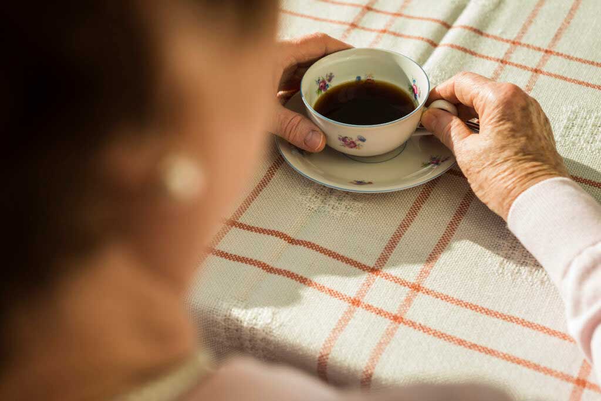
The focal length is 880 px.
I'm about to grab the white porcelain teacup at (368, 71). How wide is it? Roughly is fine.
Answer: 8 cm
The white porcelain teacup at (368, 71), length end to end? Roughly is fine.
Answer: 12 cm
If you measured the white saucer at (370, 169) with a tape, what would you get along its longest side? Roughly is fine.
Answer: 13 cm
